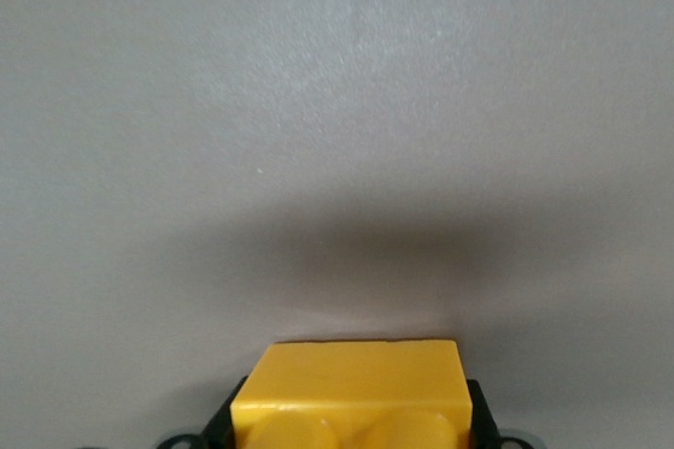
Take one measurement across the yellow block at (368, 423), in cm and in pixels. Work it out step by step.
Real span ≈ 6.1 cm
Edge pixels: (233, 423), (469, 423)
Apparent span = 469 - 233 = 236 px
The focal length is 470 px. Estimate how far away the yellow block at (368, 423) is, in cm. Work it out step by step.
Distance = focal length × real span / apparent span = 470 × 6.1 / 236 = 12.1 cm
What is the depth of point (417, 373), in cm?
13.2
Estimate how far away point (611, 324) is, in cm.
15.7
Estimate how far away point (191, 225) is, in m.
0.149
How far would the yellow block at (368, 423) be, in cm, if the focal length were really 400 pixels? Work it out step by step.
Distance = focal length × real span / apparent span = 400 × 6.1 / 236 = 10.3 cm
